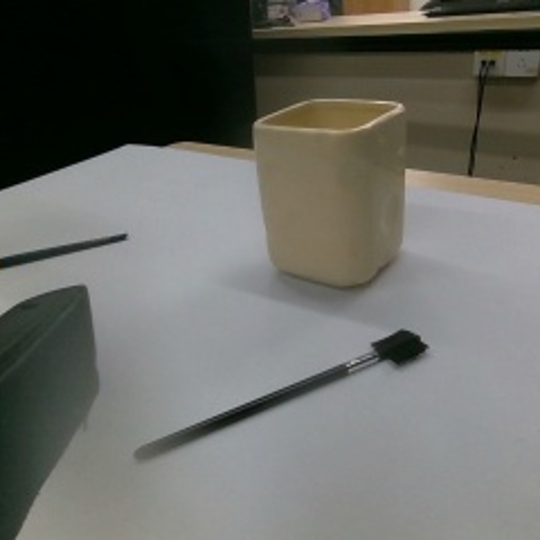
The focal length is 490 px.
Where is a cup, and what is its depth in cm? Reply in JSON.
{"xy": [329, 142], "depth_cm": 28.2}
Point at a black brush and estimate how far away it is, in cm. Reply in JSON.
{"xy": [401, 345], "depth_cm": 27.7}
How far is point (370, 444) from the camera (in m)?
0.223
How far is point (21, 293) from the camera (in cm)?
37.5
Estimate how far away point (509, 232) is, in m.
0.386
